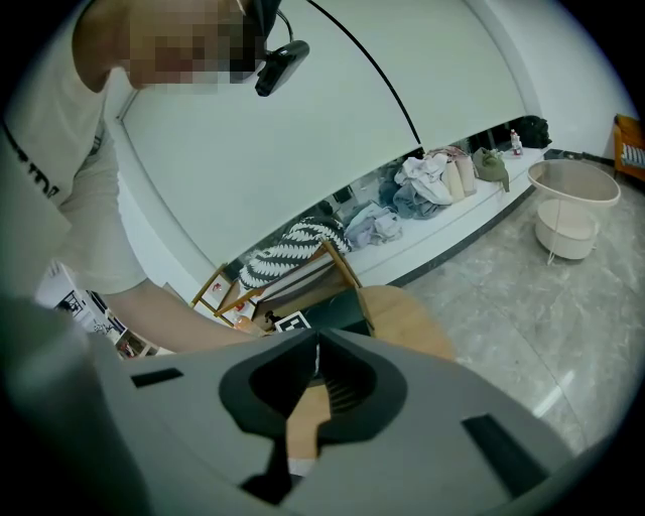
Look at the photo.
Question: How far away from the viewer does the spot at pixel [219, 137] sit?
Answer: 71.4 cm

Question: Please tell me the depth of the spot at pixel [308, 169] as seen from the camera.
Answer: 84.4 cm

Question: How far apart, point to point, are the spot at pixel [304, 192] and the spot at pixel [308, 169]?
Answer: 14.3 cm

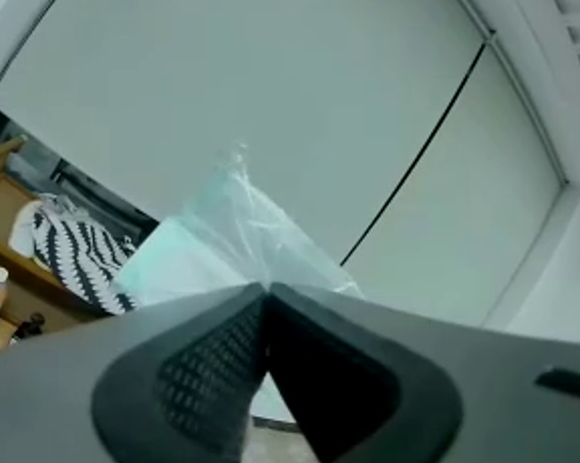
Question: How far away from the viewer does the spot at pixel [524, 23] sit?
Answer: 121.3 cm

Question: Please tell me the depth of the spot at pixel [162, 65] as seen from the camera.
Answer: 97.1 cm

Question: How far apart, point to point, are the spot at pixel [162, 65] and the spot at pixel [458, 202]?
Answer: 183.0 cm

